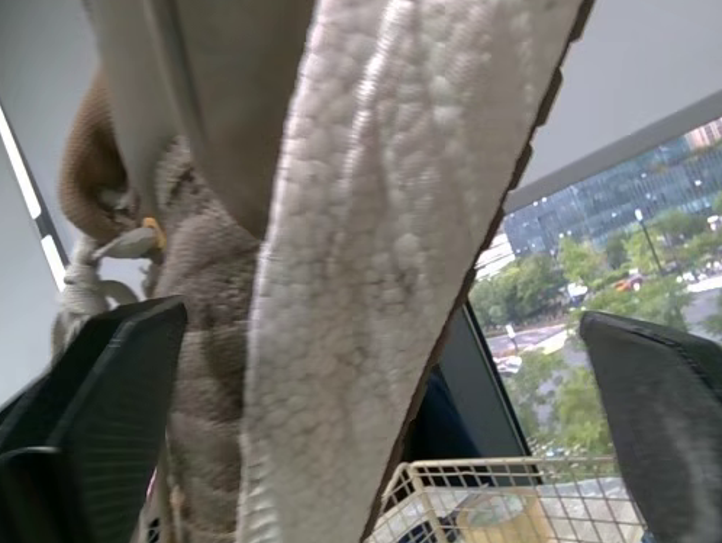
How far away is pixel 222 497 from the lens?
12.2 centimetres

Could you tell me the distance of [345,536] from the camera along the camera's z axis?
0.12 meters

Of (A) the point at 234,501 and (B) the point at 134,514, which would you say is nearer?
(B) the point at 134,514

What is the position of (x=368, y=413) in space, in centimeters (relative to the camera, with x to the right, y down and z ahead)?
(0.1, 2.8, 11.1)

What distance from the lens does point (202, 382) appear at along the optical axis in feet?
0.38

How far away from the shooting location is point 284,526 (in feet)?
0.36

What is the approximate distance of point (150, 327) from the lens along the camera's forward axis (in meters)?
0.09

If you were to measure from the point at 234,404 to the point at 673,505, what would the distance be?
3.24 inches

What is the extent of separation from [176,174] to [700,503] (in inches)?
4.08

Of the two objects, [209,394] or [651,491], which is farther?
[209,394]

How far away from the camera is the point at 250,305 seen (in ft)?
0.38

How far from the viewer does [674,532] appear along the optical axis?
0.07 metres

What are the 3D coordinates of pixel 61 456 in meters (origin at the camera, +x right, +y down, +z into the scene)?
(-0.033, 0.020, 0.060)

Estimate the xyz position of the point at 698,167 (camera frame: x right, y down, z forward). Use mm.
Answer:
(480, -147, 809)

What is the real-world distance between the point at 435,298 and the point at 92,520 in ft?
0.22

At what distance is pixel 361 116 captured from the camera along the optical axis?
0.296 ft

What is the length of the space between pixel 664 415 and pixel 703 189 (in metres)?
0.87

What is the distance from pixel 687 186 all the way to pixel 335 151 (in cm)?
87.6

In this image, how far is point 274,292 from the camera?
9.8cm

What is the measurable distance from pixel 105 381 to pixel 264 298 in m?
0.03
